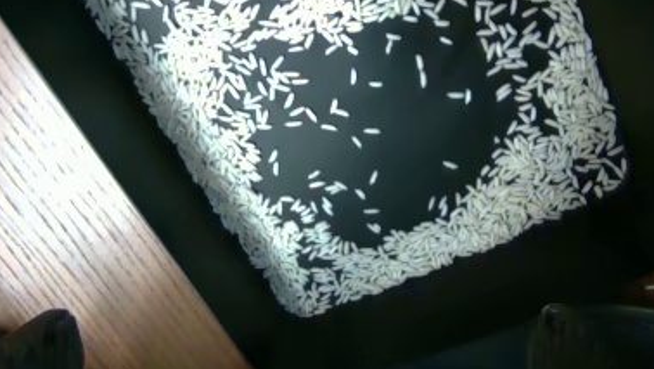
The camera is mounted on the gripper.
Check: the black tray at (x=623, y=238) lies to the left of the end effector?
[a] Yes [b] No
b
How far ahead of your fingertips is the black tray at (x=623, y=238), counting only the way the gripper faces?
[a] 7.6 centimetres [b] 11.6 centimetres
b
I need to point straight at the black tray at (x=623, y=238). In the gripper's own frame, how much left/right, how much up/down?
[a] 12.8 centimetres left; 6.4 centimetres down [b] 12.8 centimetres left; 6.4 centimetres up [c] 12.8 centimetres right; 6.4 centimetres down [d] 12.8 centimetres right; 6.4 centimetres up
c
